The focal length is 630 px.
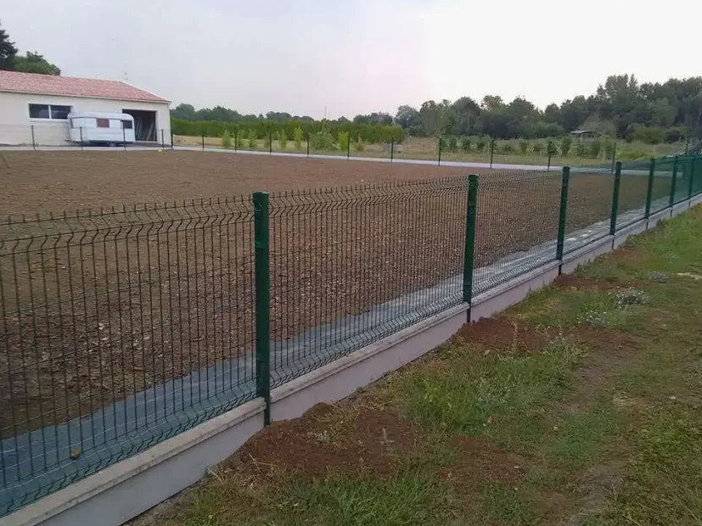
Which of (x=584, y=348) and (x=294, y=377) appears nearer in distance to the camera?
(x=294, y=377)

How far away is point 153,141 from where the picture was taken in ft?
166

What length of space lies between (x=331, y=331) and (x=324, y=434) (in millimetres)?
1130

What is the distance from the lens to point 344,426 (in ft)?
13.5

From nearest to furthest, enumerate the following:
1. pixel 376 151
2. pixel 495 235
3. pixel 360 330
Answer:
1. pixel 360 330
2. pixel 495 235
3. pixel 376 151

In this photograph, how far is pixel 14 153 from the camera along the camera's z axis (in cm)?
3256

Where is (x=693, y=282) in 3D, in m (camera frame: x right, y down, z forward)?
(4.55, 0.27, 8.28)

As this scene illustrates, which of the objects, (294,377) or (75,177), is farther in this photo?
(75,177)

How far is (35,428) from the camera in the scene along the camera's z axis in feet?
11.8

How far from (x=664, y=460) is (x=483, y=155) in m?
40.4

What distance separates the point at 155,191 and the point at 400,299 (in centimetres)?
1207

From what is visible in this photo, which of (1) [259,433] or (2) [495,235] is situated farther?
(2) [495,235]

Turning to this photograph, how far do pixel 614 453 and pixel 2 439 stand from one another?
3477 mm

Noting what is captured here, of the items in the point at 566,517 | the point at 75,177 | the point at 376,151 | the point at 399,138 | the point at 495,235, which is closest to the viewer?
the point at 566,517

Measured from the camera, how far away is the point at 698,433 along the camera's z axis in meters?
4.22

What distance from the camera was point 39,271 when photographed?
7068 millimetres

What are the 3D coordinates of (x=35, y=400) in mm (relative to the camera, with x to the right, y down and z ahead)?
(-1959, 857, 3955)

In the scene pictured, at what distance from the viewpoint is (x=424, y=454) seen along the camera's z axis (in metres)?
3.85

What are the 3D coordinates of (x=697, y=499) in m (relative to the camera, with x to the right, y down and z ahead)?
(1.94, 1.32, 3.47)

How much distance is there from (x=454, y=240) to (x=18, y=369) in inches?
199

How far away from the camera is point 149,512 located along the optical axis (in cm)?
323

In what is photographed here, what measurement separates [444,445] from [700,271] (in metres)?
6.82

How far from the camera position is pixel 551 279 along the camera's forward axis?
823 centimetres
